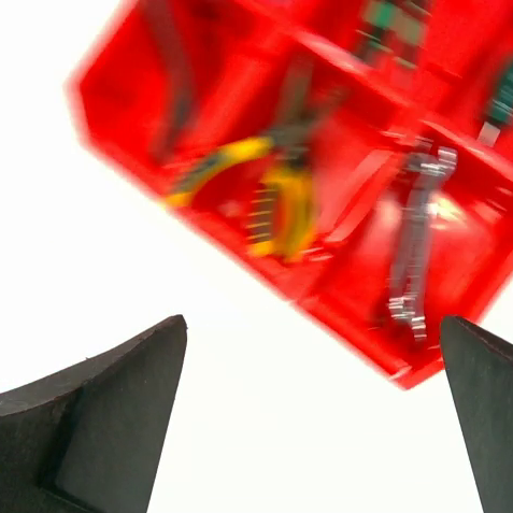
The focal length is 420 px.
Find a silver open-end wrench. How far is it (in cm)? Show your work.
Position in the image: (409, 268)
Endpoints: (403, 323), (433, 156)
Span in the image = √((433 - 403)² + (323 - 156)²) = 170 px
Physical span ≈ 13.5 cm
Distance = focal length · physical span / span in the image = 420 · 13.5 / 170 = 33.4 cm
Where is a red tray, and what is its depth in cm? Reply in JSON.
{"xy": [499, 203], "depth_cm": 33.3}
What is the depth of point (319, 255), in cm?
31.4
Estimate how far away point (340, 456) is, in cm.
36.6
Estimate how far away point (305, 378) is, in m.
0.37
